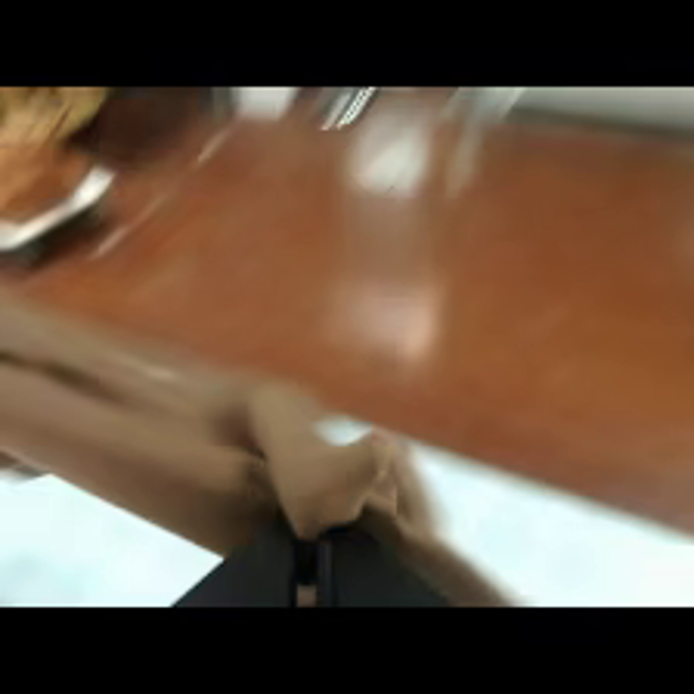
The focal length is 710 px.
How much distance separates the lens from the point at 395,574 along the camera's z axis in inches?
5.65
